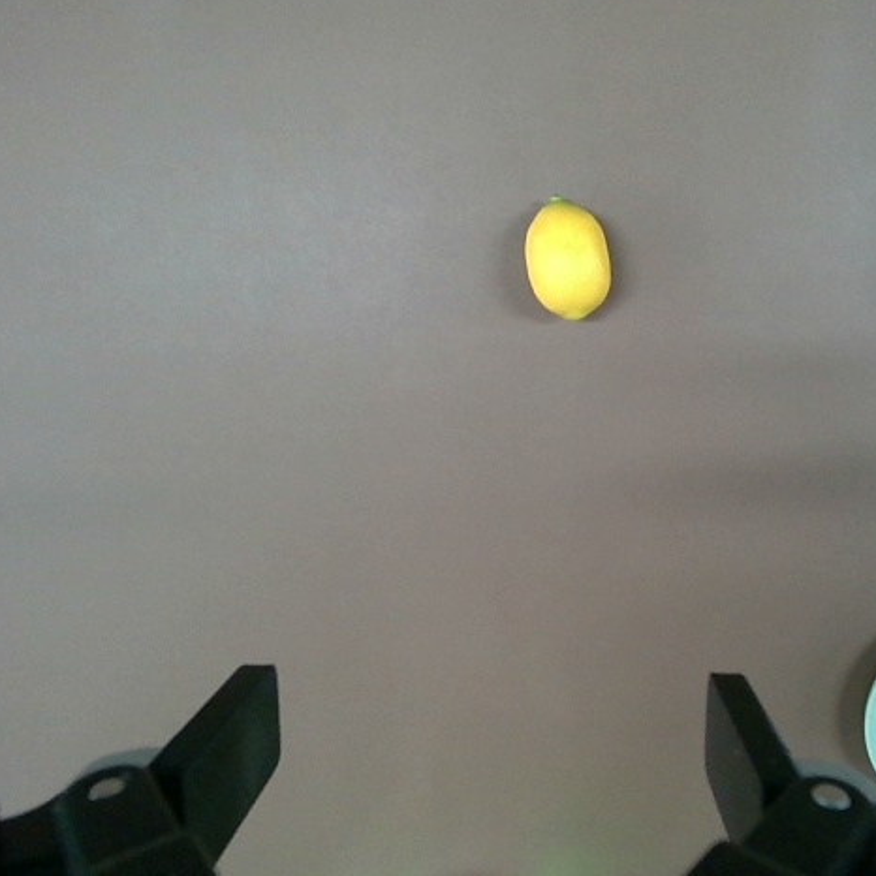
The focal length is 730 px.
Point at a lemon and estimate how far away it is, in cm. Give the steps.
Pixel: (564, 237)
Edge pixels: (557, 196), (577, 318)
Span in pixels = √((577 − 557)² + (318 − 196)²) = 124 px
True span ≈ 9.3 cm
Depth = focal length × true span ÷ span in pixels = 730 × 9.3 ÷ 124 = 54.8 cm
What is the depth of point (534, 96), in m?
0.561
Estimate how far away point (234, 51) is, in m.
0.558
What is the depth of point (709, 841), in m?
0.680
